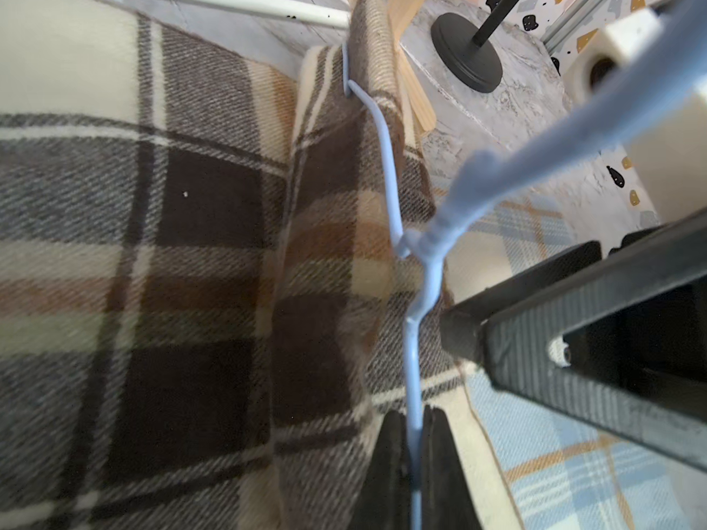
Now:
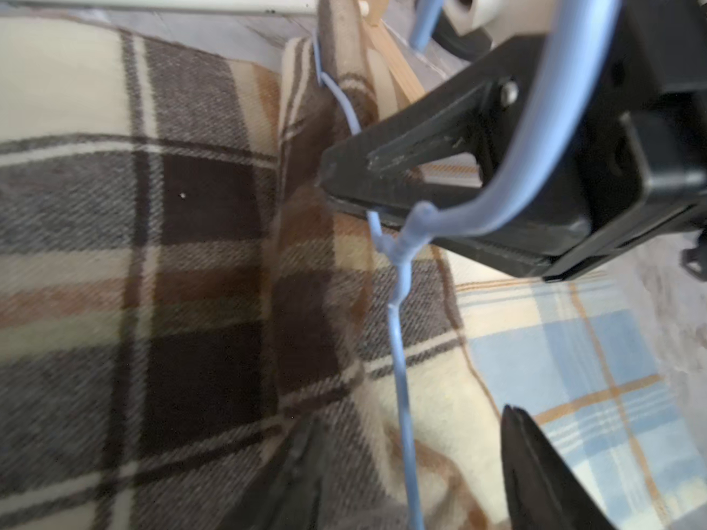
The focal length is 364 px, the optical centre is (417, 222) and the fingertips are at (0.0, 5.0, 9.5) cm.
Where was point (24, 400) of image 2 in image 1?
out of view
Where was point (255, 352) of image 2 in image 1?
[244, 374]
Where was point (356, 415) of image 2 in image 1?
[364, 458]
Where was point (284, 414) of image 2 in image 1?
[275, 449]
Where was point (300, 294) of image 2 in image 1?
[311, 317]
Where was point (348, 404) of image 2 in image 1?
[356, 445]
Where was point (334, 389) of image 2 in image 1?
[343, 427]
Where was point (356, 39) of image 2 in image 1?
[390, 57]
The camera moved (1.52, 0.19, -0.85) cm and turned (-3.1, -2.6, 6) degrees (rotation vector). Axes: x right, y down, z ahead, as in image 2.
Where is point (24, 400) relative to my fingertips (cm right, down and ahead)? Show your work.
In image 1: out of view, so can't triangulate
Estimated depth ≈ 12.5 cm
Right of the camera ≈ -13.6 cm
Down from the camera ≈ 5.7 cm
From the fingertips = (right, down, depth) − fingertips = (-13.6, 5.7, 12.5) − (0.0, 5.0, 9.5) = (-13.6, 0.7, 3.0) cm
Would the fingertips close on that exact spot? no
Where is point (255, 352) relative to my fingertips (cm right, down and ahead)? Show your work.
In image 1: (244, 374)
Lens distortion: small
With the camera's turn undone = (244, 374) rotated by (3.1, 2.6, -6) degrees = (282, 364)
Disparity in x = 282 − 255 = 27 px
Pixels from centre = 282 − 417 = -135 px
Depth = (focal length × move right − pixels from centre × move ahead) ÷ disparity = (364 × 1.52 − (-135) × (-0.85)) ÷ 27 = (553.28 − 114.75) ÷ 27 = 438.53 ÷ 27 = 16.2 cm
Right of the camera ≈ -7.2 cm
Down from the camera ≈ 5.4 cm
From the fingertips = (right, down, depth) − fingertips = (-7.2, 5.4, 16.2) − (0.0, 5.0, 9.5) = (-7.2, 0.4, 6.7) cm
Would the fingertips close on that exact spot? no
